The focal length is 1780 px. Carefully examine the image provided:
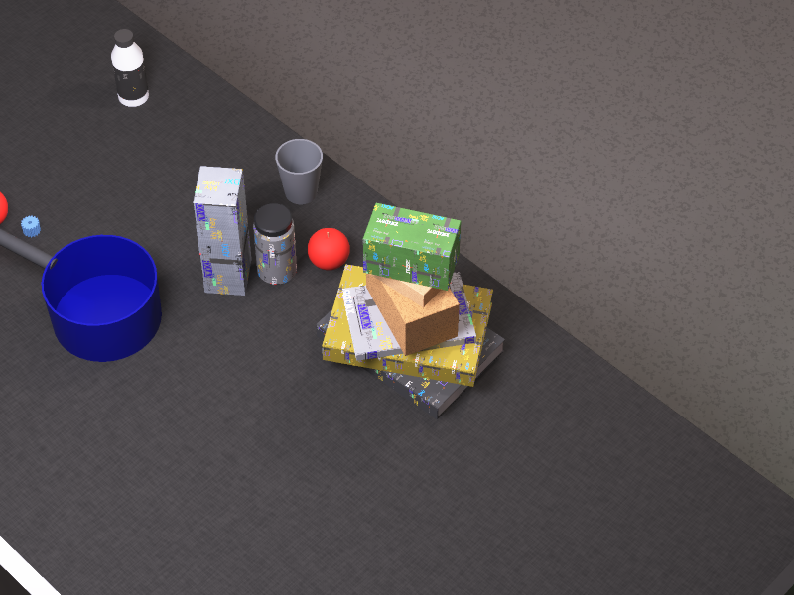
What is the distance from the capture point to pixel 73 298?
2716 millimetres

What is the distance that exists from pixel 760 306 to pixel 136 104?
1.34m

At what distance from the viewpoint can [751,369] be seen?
344.5cm

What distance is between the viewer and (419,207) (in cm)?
368.6

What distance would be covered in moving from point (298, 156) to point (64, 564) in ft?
2.52

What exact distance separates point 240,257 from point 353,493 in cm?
40.2

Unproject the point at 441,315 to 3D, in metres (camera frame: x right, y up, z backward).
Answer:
(0.063, -0.026, -2.519)

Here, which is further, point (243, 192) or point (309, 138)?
point (309, 138)

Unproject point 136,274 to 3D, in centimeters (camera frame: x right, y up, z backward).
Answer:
(-40.0, 3.6, -272.6)

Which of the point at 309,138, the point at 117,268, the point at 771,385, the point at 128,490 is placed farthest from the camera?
the point at 309,138

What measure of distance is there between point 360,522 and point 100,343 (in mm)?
473

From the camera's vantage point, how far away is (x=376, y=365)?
260.0 centimetres

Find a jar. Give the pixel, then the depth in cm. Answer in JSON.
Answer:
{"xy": [275, 243], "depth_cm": 265.3}

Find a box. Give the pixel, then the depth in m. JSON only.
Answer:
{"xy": [222, 230], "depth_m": 2.602}

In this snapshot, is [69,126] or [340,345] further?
[69,126]

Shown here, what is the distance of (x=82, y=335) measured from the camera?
8.524 ft

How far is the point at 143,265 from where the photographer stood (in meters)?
2.69

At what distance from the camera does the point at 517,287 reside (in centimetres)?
356.3

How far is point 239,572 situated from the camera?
2.44 metres
